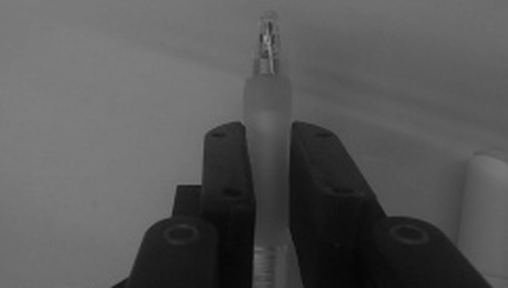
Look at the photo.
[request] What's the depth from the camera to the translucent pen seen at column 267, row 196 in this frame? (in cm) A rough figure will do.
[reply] 9 cm
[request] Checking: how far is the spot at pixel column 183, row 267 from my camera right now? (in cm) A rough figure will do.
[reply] 6 cm
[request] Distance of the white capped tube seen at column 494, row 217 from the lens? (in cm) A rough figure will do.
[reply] 11 cm
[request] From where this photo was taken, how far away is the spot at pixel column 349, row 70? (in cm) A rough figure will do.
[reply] 13 cm
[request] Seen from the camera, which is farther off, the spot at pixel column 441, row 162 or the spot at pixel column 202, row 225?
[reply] the spot at pixel column 441, row 162
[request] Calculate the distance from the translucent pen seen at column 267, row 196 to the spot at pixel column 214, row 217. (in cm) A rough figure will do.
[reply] 2 cm
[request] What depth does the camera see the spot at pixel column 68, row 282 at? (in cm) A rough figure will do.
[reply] 14 cm
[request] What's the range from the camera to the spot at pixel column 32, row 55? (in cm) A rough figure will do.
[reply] 16 cm
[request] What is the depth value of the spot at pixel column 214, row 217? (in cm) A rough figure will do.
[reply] 7 cm
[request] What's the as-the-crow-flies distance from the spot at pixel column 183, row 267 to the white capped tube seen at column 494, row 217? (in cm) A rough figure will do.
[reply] 8 cm
